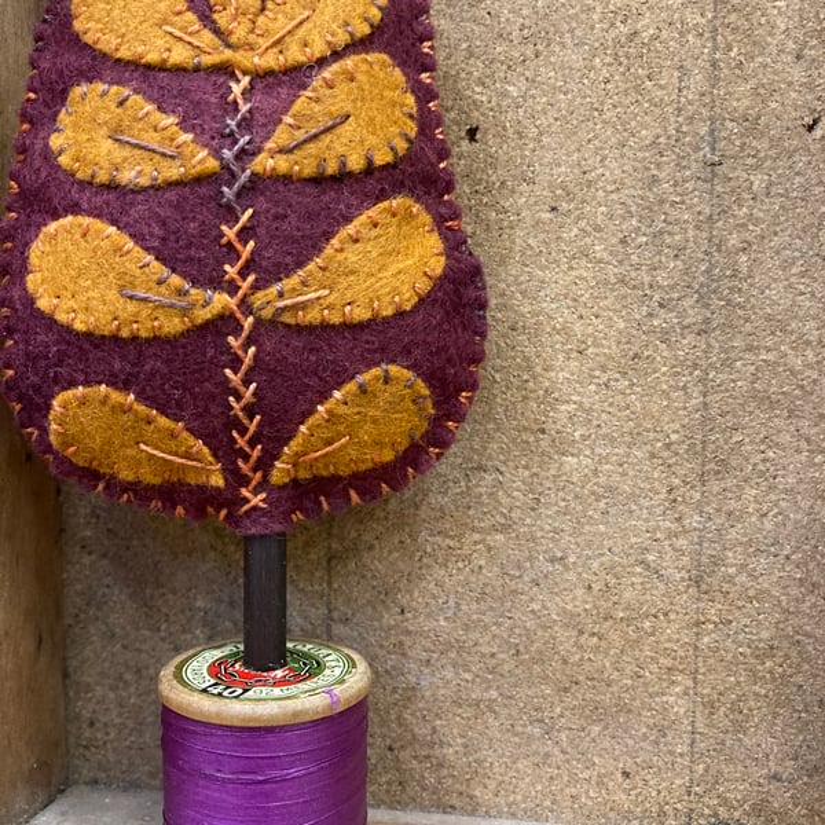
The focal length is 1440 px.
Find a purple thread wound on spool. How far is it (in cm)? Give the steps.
Position in the image: (266, 772)
Opposite edges: (164, 774), (366, 769)
Size in pixels = √((366 − 164)² + (774 − 769)²) = 202 px
Real size ≈ 2.9 cm
Distance = focal length × real size / size in pixels = 1440 × 2.9 / 202 = 20.7 cm
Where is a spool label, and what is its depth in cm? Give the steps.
Position in the image: (268, 684)
Opposite edges: (175, 675), (354, 667)
Size in pixels = √((354 − 175)² + (675 − 667)²) = 179 px
Real size ≈ 2.7 cm
Distance = focal length × real size / size in pixels = 1440 × 2.7 / 179 = 21.7 cm
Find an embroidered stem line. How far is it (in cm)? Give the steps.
Position in the image: (241, 294)
Opposite edges: (237, 72), (245, 513)
Size in pixels = √((245 − 237)² + (513 − 72)²) = 441 px
Real size ≈ 6.0 cm
Distance = focal length × real size / size in pixels = 1440 × 6.0 / 441 = 19.6 cm
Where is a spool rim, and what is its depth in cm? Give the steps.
Position in the image: (274, 703)
Opposite edges: (158, 692), (370, 681)
Size in pixels = √((370 − 158)² + (692 − 681)²) = 212 px
Real size ≈ 3.1 cm
Distance = focal length × real size / size in pixels = 1440 × 3.1 / 212 = 21.1 cm
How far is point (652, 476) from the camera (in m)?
0.24
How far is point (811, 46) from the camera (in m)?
0.23
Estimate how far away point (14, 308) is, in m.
0.20
